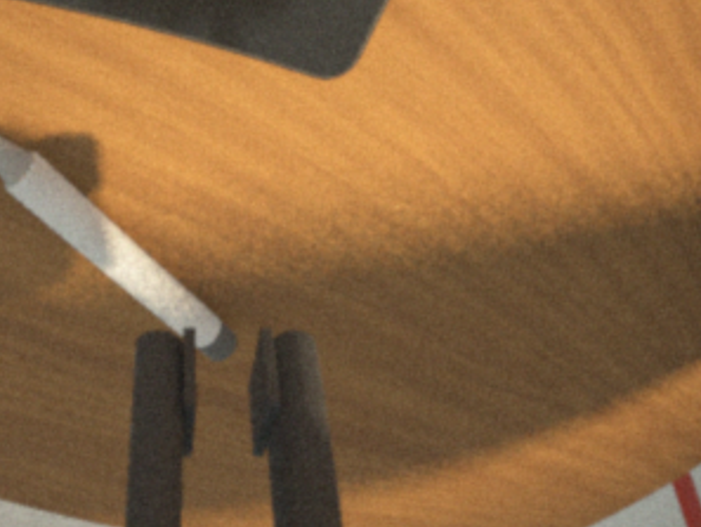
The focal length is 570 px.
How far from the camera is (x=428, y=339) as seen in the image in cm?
28.6

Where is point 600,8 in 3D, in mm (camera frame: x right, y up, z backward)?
(91, 82, -173)

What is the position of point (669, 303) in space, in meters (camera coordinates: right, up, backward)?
(0.201, -0.025, -0.324)

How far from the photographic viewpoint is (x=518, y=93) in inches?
7.50

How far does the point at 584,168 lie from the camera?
0.22m

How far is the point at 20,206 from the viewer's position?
0.17 metres

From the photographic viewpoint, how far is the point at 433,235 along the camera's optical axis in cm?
23.1

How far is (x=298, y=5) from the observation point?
143 millimetres

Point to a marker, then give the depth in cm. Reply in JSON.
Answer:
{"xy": [105, 242], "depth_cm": 17.9}

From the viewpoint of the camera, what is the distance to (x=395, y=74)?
175 mm

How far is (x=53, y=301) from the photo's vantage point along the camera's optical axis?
21.2cm
